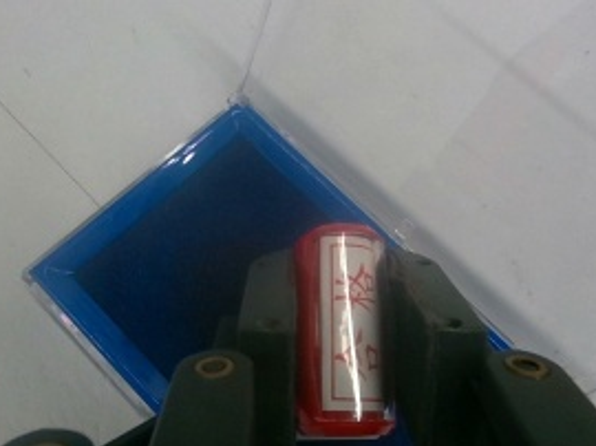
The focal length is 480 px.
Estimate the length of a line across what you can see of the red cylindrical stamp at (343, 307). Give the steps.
Actual span ≈ 4.3 cm
Edges: (341, 223), (346, 435)
Span in the image = √((346 - 341)² + (435 - 223)²) = 212 px
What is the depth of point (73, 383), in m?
0.142
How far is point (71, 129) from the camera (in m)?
0.164
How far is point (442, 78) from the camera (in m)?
0.181
